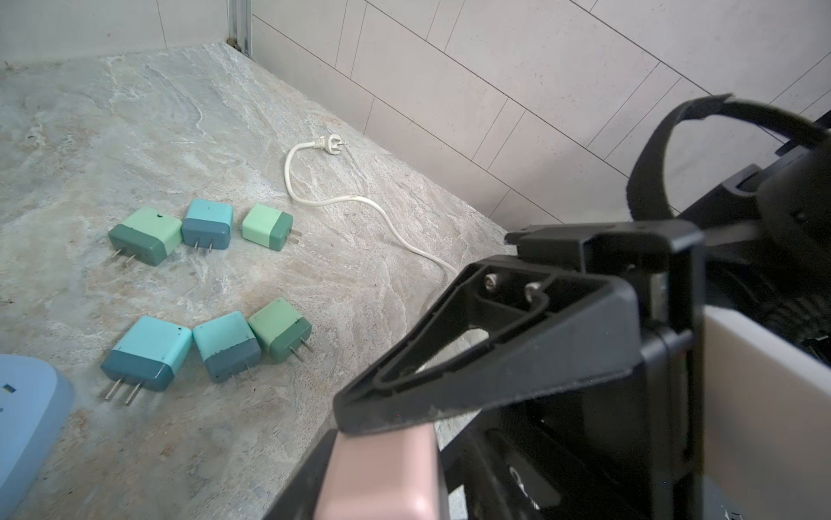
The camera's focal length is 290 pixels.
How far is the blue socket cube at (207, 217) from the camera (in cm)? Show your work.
Real size ≈ 5.0 cm
Edge pixels: (204, 247), (210, 201)
Apparent size = √((210 - 204)² + (247 - 201)²) = 46 px
Distance = focal length × real size / apparent size = 290 × 5.0 / 46 = 31.5 cm
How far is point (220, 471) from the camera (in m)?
0.223
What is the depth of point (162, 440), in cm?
22.0
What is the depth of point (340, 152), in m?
0.520
